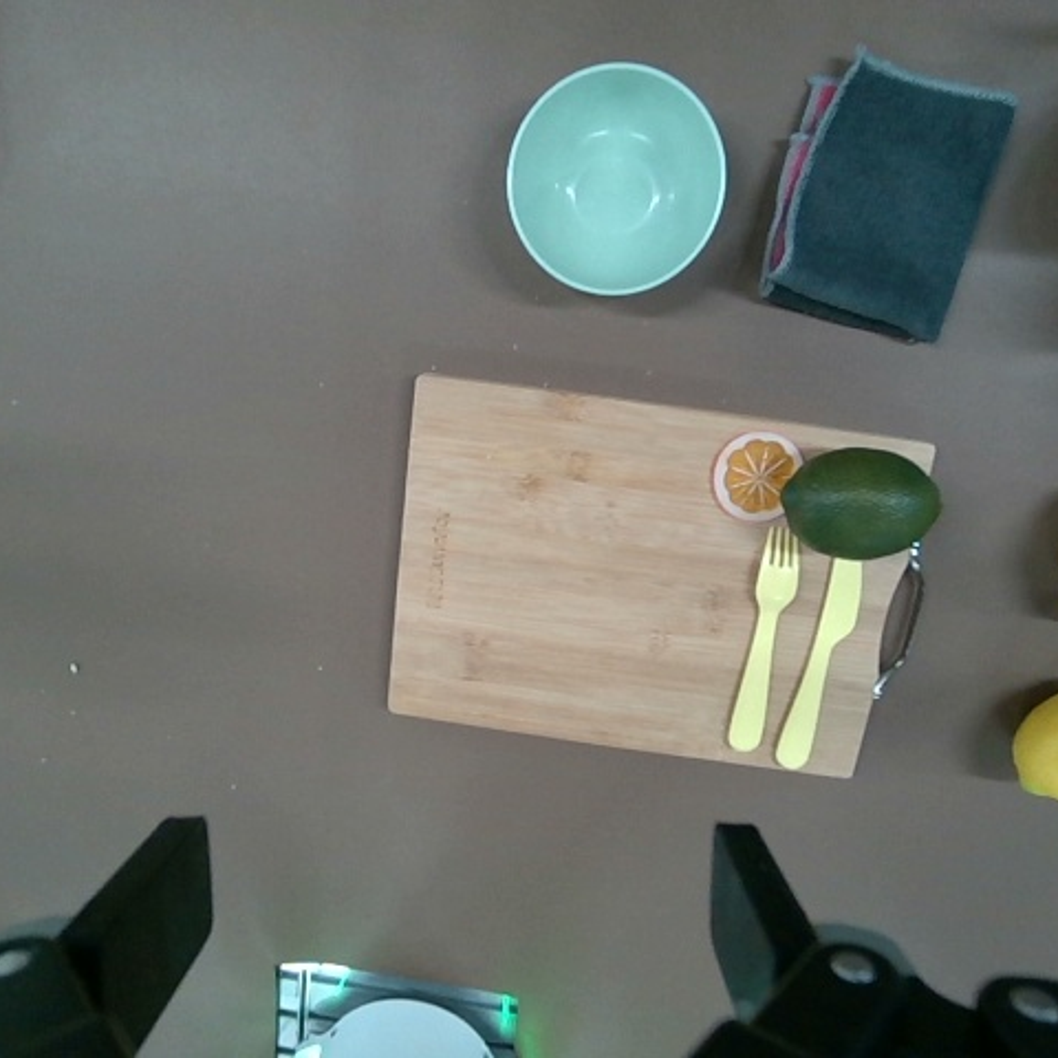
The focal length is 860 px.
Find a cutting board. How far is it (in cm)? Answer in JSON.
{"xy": [565, 563], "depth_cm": 56.4}
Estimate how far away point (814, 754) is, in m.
0.585
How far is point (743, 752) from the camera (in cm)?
58.8
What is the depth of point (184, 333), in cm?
56.1
